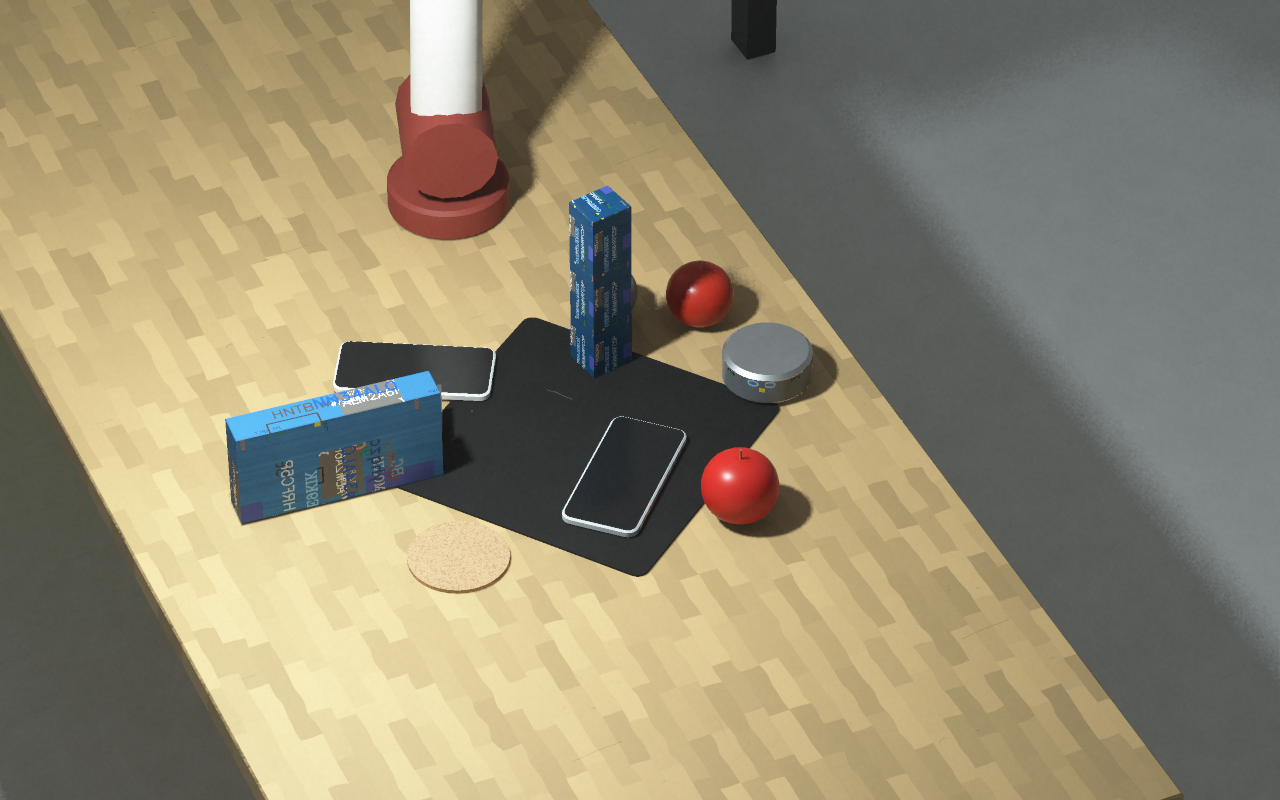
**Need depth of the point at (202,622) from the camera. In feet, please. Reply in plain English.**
14.0 feet or so.

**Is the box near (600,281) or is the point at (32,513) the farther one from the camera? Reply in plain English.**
The point at (32,513) lies farther out.

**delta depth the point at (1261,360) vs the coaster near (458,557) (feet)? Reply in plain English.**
Around 4.0 feet deeper.

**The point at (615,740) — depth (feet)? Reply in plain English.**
Somewhere near 13.7 feet.

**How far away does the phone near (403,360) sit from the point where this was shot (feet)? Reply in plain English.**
That's 14.9 feet.

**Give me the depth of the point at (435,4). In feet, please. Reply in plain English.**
I'd say 14.9 feet.

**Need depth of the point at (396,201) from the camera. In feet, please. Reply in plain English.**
Close to 15.4 feet.

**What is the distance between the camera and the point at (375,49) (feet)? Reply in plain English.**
Somewhere near 16.2 feet.

